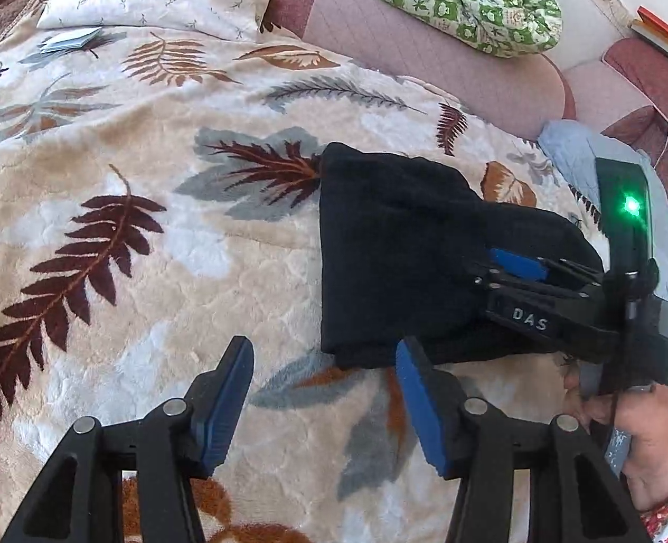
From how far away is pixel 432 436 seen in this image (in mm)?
77

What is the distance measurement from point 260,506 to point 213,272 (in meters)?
0.131

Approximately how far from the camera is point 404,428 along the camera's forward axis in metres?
0.172

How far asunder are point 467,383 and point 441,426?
0.151m

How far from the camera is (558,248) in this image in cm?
29.8

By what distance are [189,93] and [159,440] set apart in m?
0.313

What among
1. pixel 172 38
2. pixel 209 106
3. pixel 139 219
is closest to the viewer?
pixel 139 219

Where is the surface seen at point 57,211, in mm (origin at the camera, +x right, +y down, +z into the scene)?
(-177, -36, 150)

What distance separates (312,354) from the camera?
179 millimetres

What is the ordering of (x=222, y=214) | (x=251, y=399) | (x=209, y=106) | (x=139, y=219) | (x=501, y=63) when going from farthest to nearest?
1. (x=501, y=63)
2. (x=209, y=106)
3. (x=222, y=214)
4. (x=139, y=219)
5. (x=251, y=399)

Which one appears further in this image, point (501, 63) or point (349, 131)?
point (501, 63)

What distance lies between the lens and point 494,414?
0.240 feet

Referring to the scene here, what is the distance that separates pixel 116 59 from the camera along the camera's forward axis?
264 mm

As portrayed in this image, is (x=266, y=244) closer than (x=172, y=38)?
Yes

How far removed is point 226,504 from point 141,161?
23.2cm

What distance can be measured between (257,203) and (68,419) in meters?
0.185

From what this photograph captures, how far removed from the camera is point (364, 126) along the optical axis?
0.350 meters

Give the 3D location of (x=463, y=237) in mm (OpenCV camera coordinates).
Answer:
(105, -27, 247)

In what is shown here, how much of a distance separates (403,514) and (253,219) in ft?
0.685

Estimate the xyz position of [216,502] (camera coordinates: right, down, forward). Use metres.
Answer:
(-0.054, 0.110, 0.117)

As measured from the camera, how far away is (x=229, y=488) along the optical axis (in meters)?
0.123

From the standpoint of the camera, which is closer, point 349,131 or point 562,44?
point 349,131

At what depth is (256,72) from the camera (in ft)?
1.108
